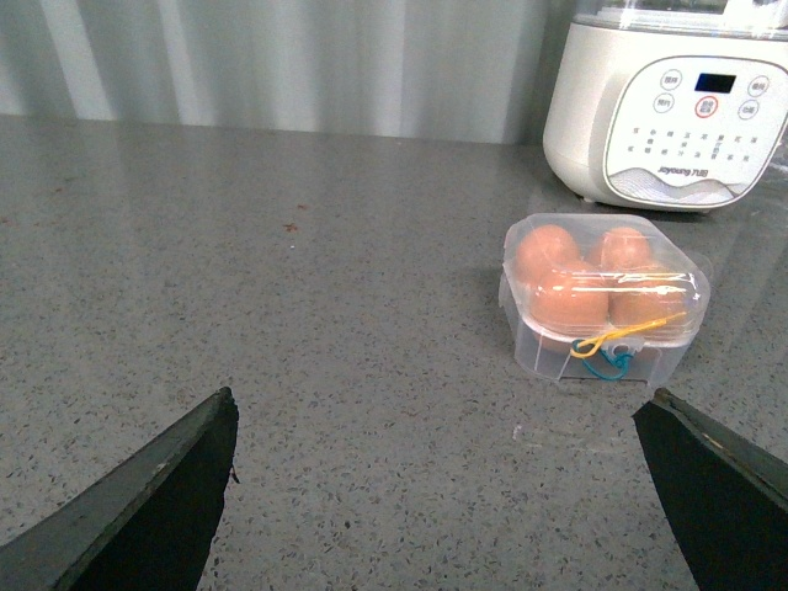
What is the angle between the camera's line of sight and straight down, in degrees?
59
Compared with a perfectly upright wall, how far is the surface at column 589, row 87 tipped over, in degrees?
8
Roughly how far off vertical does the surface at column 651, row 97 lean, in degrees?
1
